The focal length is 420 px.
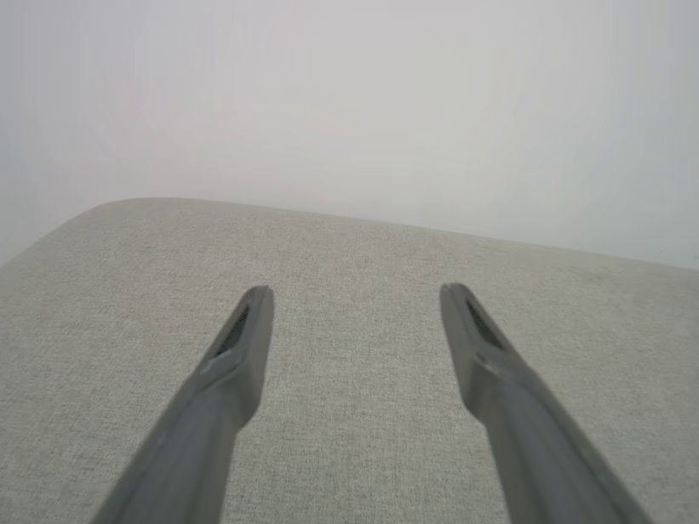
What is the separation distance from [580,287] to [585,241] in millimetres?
344

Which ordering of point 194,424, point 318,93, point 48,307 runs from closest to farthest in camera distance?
point 194,424 → point 48,307 → point 318,93

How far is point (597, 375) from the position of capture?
0.991 feet

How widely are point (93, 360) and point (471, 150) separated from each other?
21.43 inches

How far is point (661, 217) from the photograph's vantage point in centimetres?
67.7

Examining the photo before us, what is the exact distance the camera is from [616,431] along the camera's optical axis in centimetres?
26.5

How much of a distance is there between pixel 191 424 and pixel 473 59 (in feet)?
1.962

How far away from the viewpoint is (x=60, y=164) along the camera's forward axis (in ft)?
2.194

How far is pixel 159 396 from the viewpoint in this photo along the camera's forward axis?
25.8cm

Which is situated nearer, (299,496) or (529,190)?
(299,496)

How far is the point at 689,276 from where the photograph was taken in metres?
0.477

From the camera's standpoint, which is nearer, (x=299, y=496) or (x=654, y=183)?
(x=299, y=496)

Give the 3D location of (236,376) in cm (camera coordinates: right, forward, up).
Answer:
(-2.1, 7.9, -2.1)

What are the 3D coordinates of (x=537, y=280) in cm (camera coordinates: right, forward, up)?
(18.3, 41.1, -1.7)

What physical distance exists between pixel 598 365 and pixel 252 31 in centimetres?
54.5

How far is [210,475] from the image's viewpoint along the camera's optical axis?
0.069 meters

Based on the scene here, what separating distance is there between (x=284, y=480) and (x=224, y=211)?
0.339 metres

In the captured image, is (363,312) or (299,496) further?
(363,312)

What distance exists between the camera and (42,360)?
0.907ft

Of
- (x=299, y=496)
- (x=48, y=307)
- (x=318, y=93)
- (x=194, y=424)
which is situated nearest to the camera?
(x=194, y=424)

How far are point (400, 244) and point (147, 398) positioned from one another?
10.89 inches

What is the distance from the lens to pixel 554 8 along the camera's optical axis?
20.00 inches

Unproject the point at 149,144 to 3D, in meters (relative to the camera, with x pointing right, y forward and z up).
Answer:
(-0.308, 0.644, 0.182)
